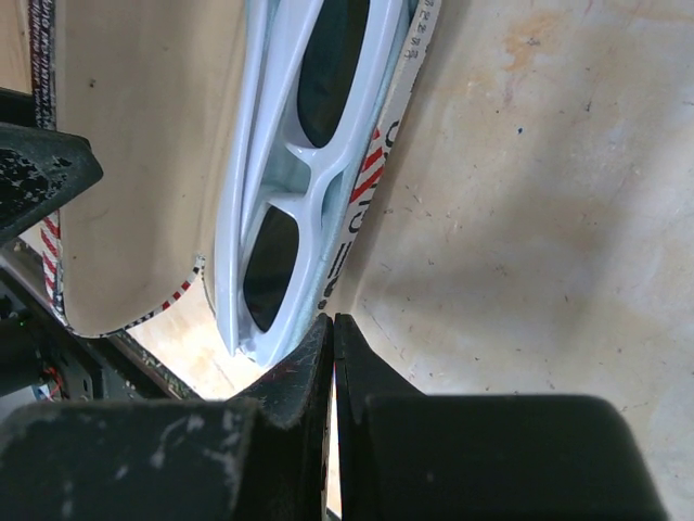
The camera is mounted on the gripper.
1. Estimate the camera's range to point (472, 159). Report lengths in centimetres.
12.4 cm or so.
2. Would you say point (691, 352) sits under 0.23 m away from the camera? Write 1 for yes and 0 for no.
1
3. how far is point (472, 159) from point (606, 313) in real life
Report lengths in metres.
Around 0.056 m.
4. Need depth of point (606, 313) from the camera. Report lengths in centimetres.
I'd estimate 11.3 cm.
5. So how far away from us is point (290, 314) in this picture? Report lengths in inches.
I'd estimate 6.0 in.
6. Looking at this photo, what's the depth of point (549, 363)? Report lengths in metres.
It's about 0.125 m away.
